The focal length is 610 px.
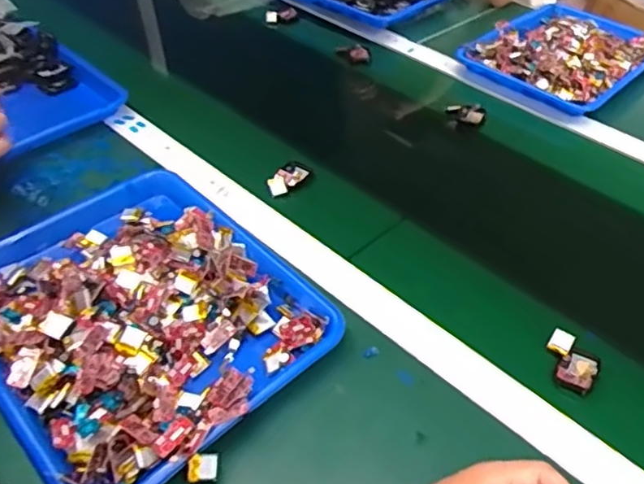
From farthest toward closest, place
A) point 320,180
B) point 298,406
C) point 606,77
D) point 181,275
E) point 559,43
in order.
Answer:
1. point 559,43
2. point 606,77
3. point 320,180
4. point 181,275
5. point 298,406

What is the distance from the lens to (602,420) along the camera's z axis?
517mm

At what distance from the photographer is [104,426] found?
504 mm

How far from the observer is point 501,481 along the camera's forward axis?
0.41 meters

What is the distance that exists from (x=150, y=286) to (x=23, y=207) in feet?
0.77

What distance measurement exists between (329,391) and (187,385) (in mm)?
120

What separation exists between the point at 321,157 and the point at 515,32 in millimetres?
1312

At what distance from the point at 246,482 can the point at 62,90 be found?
63.6 centimetres

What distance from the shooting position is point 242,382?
20.38 inches

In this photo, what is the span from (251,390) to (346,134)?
1.62 m

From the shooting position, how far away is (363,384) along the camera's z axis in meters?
0.54

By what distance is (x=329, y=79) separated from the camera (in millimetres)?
2033

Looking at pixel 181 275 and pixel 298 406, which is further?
pixel 181 275

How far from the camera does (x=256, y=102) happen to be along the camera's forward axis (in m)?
2.03

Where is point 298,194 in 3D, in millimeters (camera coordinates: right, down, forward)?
(-24, -58, 740)

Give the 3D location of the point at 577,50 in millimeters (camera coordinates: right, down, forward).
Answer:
(410, -307, 902)

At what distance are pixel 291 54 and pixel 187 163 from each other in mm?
1246

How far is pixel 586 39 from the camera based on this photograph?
0.92m

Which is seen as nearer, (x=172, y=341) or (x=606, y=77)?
(x=172, y=341)

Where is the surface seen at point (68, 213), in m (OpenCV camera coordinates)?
(-0.260, -0.033, 0.697)

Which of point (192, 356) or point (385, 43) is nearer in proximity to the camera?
point (192, 356)

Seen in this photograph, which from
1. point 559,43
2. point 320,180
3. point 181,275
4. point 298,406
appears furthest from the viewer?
point 559,43

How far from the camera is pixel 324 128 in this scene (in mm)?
2163
